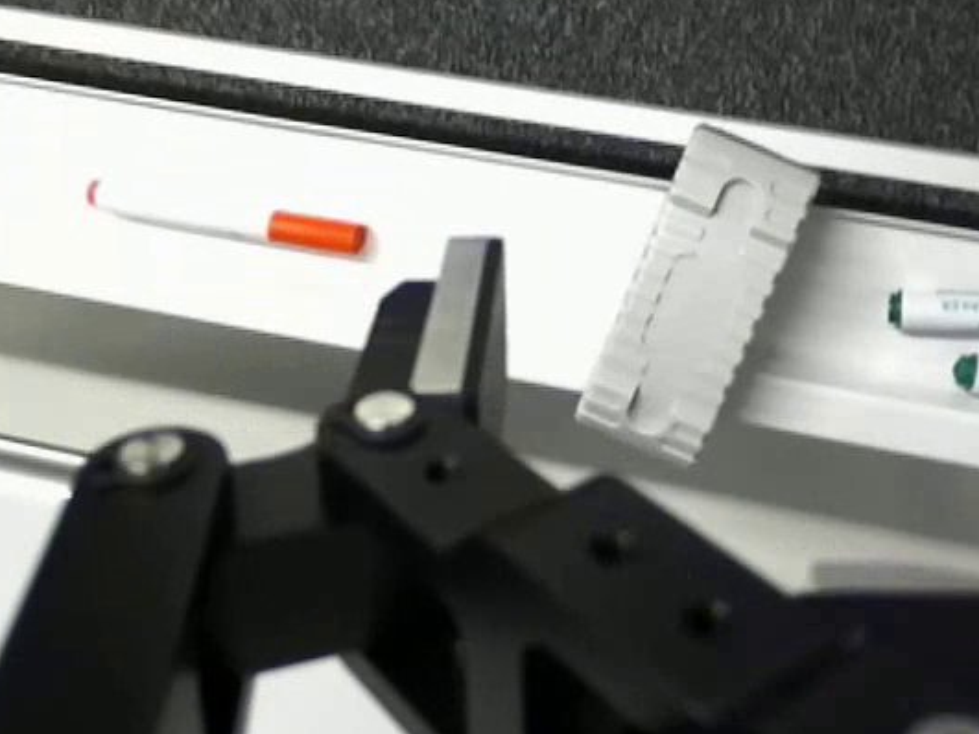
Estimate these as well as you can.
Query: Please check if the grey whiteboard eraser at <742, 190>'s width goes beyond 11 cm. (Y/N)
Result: N
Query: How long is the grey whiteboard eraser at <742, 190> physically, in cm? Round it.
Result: It's about 13 cm long.
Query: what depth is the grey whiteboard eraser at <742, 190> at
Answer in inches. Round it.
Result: Around 20 in.
